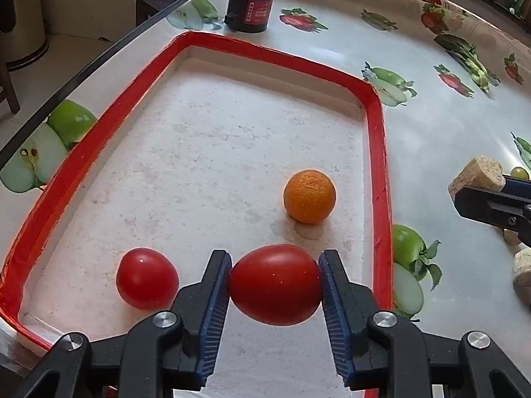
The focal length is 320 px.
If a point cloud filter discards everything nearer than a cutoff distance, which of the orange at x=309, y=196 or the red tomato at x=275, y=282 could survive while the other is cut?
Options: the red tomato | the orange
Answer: the orange
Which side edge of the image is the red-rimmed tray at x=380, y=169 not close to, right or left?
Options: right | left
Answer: left
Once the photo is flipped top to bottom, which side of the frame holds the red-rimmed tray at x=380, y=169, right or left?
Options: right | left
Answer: right
